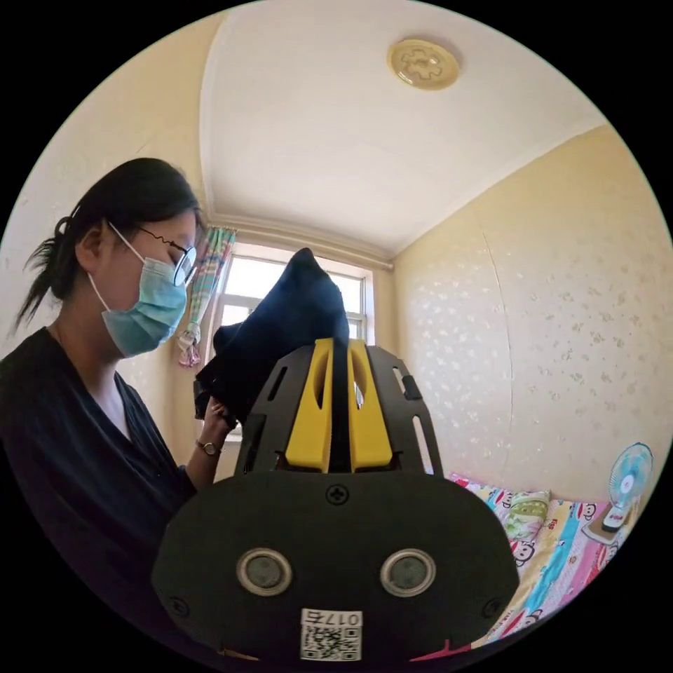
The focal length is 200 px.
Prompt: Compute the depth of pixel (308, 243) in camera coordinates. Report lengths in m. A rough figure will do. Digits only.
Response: 2.1

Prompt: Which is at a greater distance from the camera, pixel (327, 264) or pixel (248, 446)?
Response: pixel (327, 264)

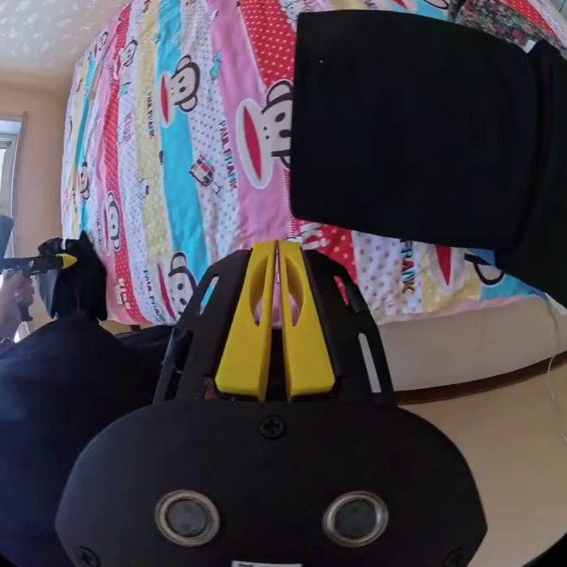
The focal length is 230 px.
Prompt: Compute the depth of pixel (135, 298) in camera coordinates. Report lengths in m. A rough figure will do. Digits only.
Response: 0.6

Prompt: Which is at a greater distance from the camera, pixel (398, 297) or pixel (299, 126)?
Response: pixel (398, 297)

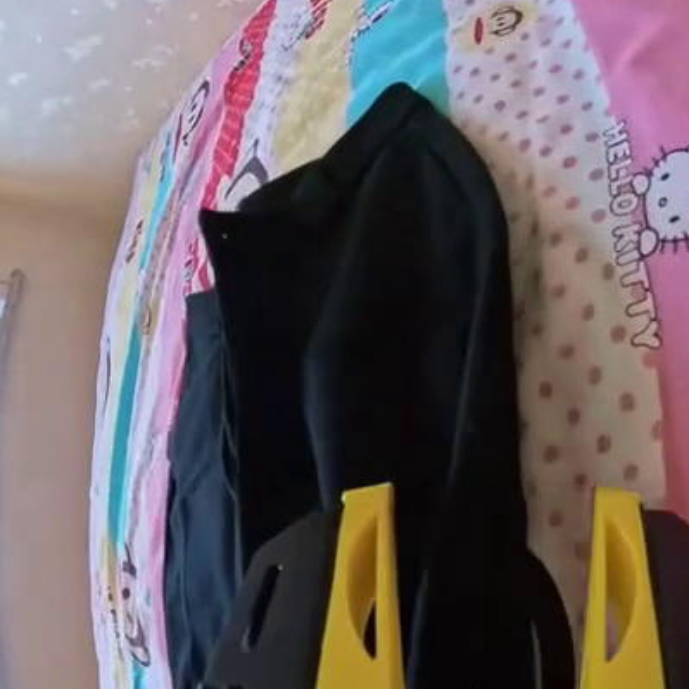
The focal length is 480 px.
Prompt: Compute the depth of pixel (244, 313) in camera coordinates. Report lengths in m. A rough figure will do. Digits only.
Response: 0.3

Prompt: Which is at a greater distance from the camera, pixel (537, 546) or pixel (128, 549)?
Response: pixel (128, 549)

